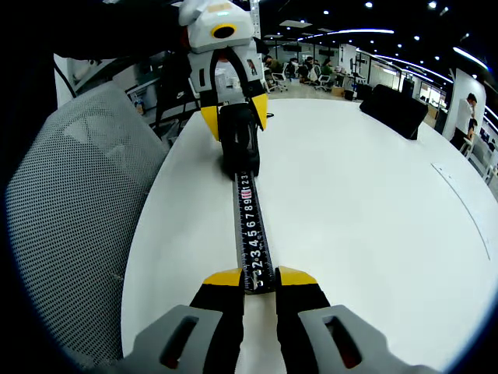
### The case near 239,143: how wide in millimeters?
approximately 45 millimetres

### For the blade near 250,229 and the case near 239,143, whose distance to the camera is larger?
the case

